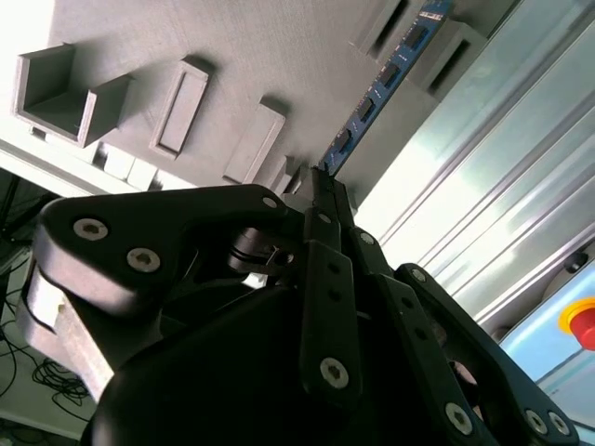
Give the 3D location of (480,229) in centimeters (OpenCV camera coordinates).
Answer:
(13.2, 0.6, 26.2)

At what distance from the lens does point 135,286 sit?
66 millimetres

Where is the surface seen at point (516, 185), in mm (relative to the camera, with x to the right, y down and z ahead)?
(146, -24, 243)

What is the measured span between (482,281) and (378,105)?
0.198m

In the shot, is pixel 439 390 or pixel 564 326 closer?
pixel 439 390

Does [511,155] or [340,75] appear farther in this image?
[511,155]

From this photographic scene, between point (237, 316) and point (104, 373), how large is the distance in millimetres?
25

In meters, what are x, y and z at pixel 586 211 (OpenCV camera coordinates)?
(0.200, -0.007, 0.252)

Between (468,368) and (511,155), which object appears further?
(511,155)

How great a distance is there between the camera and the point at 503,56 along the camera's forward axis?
202 millimetres

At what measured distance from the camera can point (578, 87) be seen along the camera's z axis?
20.9 cm

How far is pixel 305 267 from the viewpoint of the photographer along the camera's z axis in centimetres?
9.1

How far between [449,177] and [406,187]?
1.10 inches

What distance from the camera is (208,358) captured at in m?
0.064

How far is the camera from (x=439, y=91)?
0.609 ft

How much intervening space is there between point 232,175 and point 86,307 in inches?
6.57

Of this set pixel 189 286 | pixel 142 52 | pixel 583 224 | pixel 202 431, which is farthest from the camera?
pixel 583 224

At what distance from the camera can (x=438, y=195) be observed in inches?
9.81

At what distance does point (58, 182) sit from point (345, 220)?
22.1cm

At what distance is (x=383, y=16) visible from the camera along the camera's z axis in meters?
0.173

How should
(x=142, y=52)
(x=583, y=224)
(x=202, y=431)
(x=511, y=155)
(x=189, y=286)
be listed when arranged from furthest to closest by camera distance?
(x=583, y=224), (x=511, y=155), (x=142, y=52), (x=189, y=286), (x=202, y=431)

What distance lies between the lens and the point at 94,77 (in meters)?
0.210

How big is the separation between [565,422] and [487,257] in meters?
0.207
